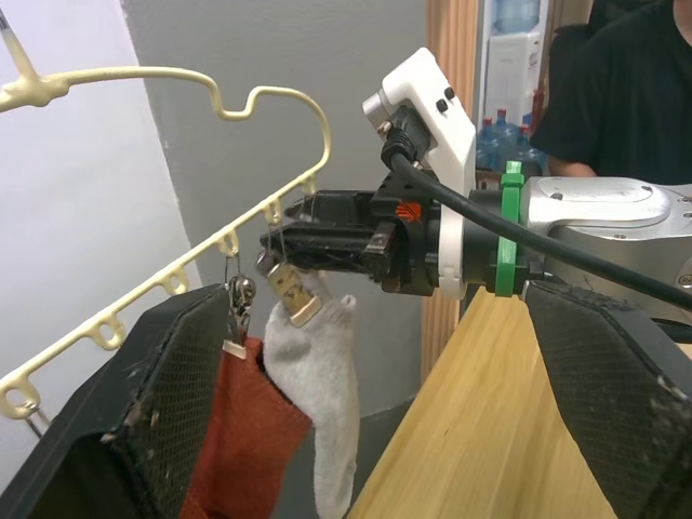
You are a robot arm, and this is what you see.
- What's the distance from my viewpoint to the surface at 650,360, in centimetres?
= 6.3
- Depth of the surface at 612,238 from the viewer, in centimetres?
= 16.9
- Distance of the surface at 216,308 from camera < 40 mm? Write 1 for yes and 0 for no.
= 0
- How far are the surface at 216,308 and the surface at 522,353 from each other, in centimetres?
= 42.6
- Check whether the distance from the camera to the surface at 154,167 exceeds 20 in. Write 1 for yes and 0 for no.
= 1
